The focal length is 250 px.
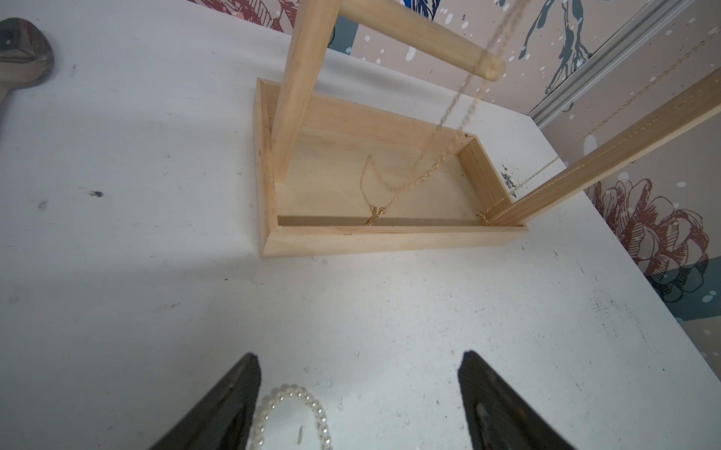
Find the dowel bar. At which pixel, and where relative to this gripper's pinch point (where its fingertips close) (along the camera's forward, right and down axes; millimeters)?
[409, 35], offset (50, 29, -150)

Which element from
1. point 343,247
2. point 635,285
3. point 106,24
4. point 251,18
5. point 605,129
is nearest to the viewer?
point 343,247

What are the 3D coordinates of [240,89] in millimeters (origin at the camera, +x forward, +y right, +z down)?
(265, -124, -129)

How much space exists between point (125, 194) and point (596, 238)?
2.216 ft

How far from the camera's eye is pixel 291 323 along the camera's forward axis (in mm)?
178

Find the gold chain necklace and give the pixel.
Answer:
[374,214]

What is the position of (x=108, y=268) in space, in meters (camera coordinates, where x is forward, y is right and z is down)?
(0.149, -0.148, 0.027)

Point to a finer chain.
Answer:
[522,184]

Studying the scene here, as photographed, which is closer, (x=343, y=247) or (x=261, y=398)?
(x=261, y=398)

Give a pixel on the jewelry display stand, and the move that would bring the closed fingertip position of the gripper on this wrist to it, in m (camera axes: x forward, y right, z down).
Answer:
(389, 238), offset (0.121, 0.026, -0.036)

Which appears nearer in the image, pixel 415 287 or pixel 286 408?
pixel 286 408

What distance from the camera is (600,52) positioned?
570 millimetres

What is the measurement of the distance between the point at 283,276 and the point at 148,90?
19.2 centimetres

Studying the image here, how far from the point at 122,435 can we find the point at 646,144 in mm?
395

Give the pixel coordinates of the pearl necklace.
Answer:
(290, 387)

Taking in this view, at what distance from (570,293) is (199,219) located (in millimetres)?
451

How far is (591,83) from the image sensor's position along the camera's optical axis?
0.602 meters

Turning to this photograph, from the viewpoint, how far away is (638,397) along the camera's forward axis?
30.4 cm

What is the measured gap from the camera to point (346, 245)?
8.19 inches

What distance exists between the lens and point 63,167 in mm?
164

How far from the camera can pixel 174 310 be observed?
0.153 metres

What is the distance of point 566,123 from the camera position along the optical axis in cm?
65.4
